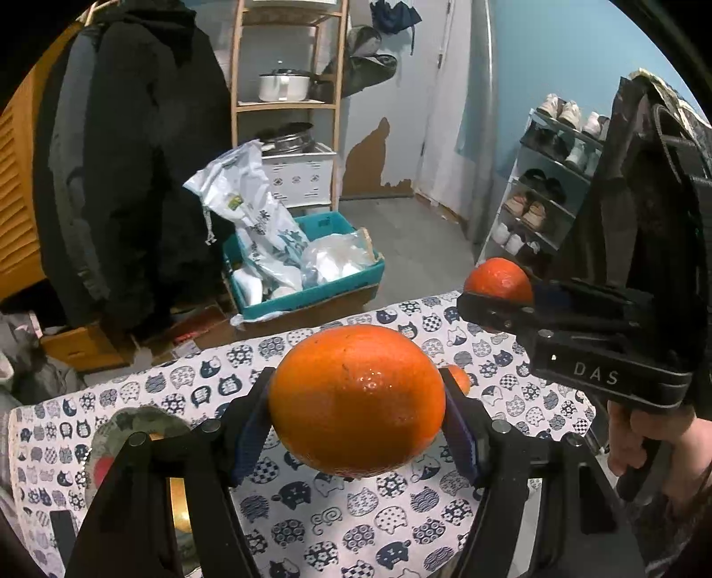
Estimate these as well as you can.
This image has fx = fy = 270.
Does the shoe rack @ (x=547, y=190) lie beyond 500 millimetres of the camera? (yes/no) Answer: yes
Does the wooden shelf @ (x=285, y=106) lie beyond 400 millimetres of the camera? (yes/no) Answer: yes
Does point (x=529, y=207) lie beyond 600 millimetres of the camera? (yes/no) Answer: yes
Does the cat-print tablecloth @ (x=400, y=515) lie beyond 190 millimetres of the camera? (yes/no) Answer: yes
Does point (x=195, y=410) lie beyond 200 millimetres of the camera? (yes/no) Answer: yes
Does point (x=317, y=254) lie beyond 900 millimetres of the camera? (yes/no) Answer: no
